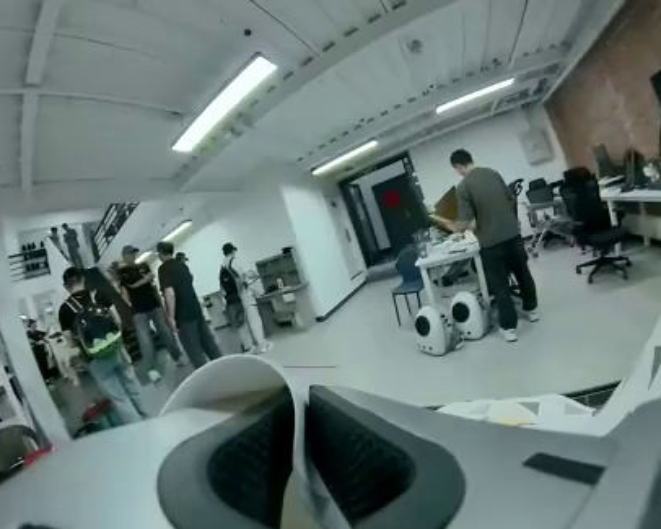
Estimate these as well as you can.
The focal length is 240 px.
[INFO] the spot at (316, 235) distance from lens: 4.64 meters.
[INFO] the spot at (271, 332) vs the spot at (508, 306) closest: The spot at (508, 306).
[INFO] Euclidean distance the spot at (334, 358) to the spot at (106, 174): 3.58 meters.
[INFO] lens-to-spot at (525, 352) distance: 1.60 meters.
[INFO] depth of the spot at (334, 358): 2.66 meters.
